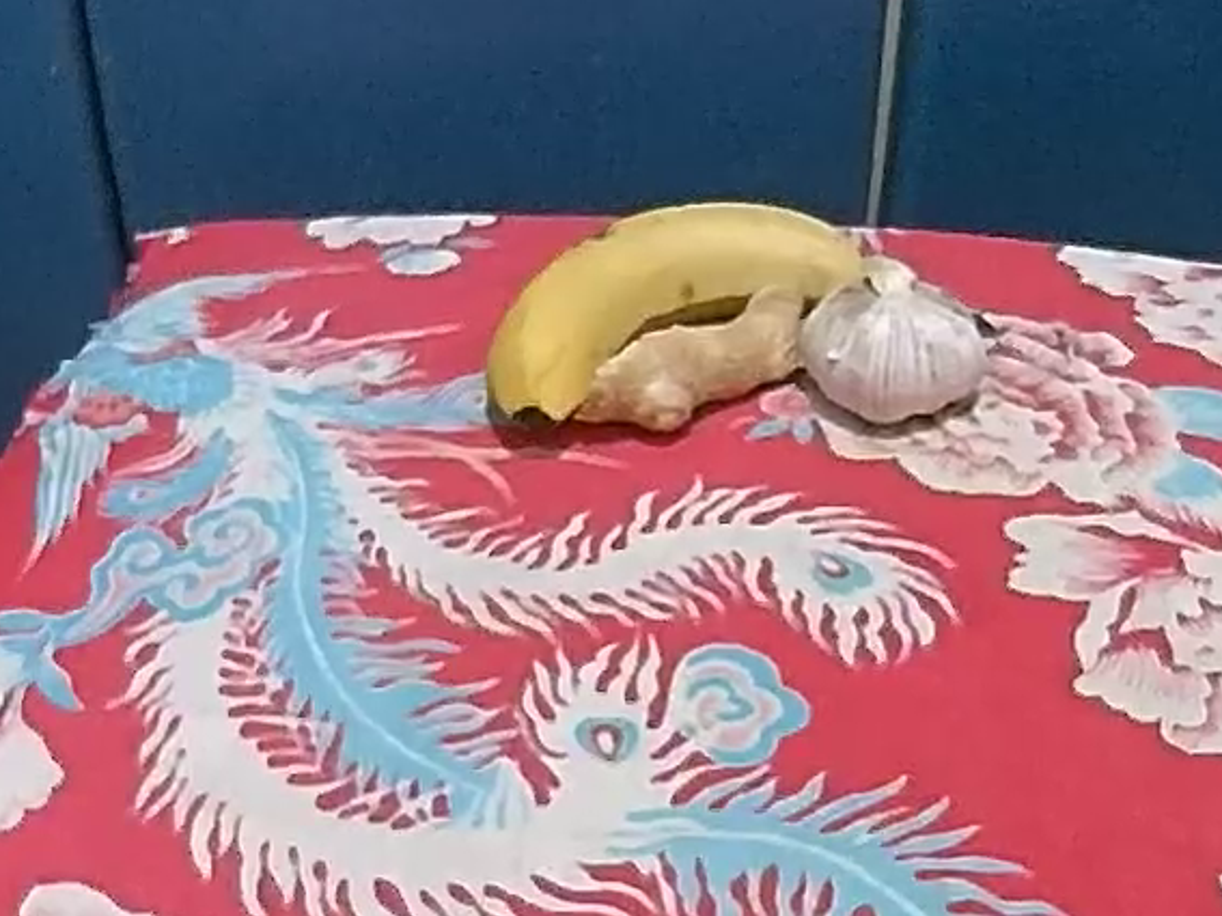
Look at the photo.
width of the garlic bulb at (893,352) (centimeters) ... 4.9
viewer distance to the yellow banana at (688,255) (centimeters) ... 41.6
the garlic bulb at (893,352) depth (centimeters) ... 37.7
